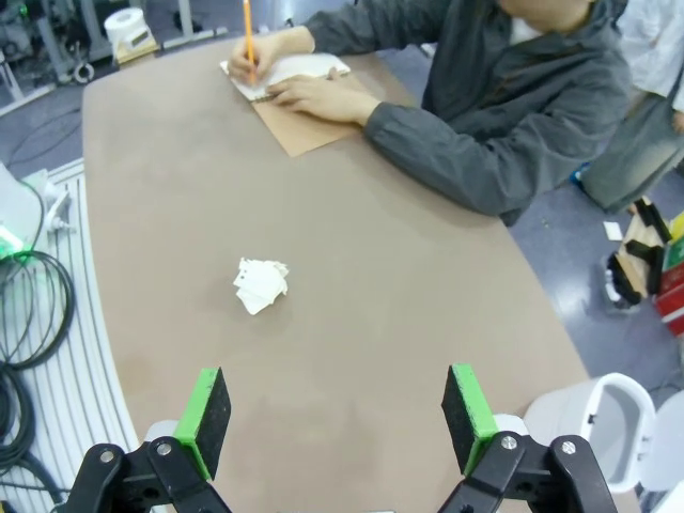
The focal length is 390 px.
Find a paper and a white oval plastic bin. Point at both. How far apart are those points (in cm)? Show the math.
Paper: at (260, 282), depth ≈ 45.0 cm
White oval plastic bin: at (637, 444), depth ≈ 32.6 cm
Difference across the image ≈ 48.5 cm
Depth difference = 45.0 - 32.6 = 12.4 cm
Distance = √(difference across the image² + depth difference²) = √(48.5² + 12.4²) = 50.1 cm
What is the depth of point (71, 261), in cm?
60.1
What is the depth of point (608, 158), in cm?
161.7
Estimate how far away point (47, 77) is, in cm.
172.8
